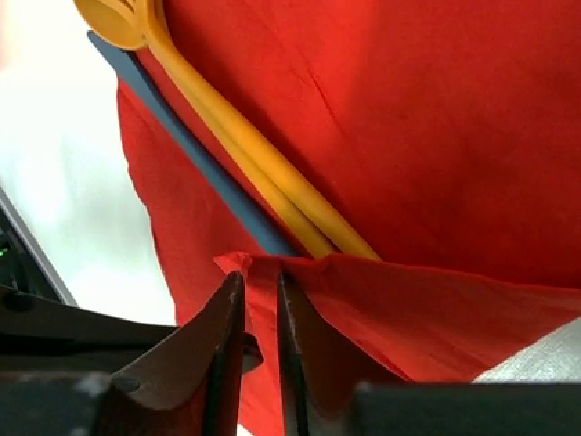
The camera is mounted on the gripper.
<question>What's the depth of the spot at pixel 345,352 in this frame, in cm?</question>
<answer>I'd estimate 9.1 centimeters.</answer>
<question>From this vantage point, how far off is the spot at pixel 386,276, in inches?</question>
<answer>Its depth is about 5.3 inches.</answer>
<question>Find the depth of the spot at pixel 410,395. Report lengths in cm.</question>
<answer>It's 3.3 centimeters away.</answer>
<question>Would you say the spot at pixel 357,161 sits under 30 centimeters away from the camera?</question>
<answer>yes</answer>
